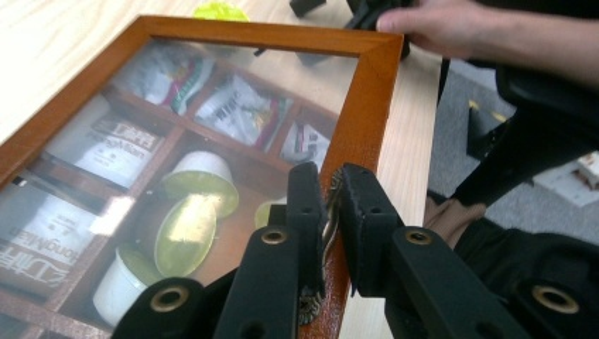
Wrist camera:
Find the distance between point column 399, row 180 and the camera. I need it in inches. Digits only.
12.2
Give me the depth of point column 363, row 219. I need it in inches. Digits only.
3.1
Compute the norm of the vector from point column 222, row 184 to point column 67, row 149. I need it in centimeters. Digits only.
10.2
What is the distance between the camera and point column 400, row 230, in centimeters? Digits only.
7.5
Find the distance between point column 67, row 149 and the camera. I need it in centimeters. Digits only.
18.6
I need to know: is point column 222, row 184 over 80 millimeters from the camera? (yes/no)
Yes.
